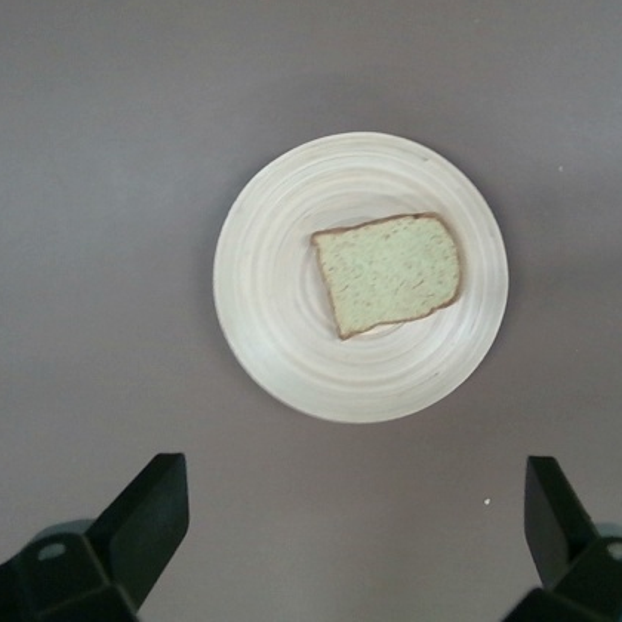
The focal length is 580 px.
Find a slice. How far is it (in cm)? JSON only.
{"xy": [393, 267], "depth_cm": 59.6}
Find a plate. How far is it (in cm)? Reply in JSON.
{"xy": [347, 178], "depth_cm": 58.7}
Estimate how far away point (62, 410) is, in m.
0.622
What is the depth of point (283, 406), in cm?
64.3
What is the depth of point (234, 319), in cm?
59.4
